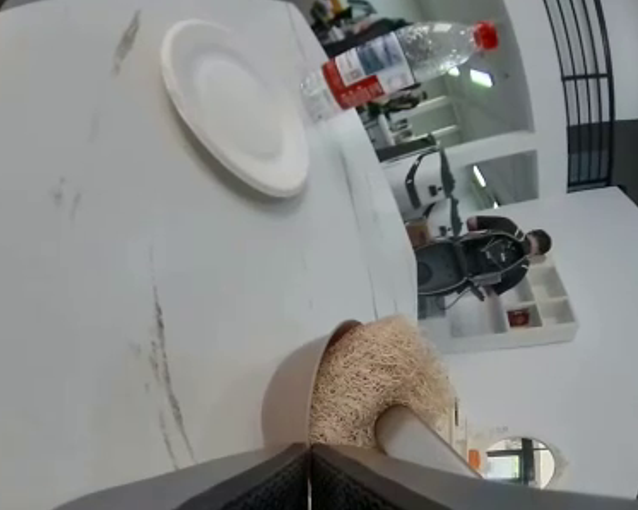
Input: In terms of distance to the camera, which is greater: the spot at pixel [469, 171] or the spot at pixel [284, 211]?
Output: the spot at pixel [469, 171]
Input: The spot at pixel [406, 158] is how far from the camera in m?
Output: 2.64m
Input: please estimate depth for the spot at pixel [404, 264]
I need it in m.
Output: 0.59m
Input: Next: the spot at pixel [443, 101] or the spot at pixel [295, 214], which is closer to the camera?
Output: the spot at pixel [295, 214]
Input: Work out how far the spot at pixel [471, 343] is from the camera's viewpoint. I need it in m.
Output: 2.00m
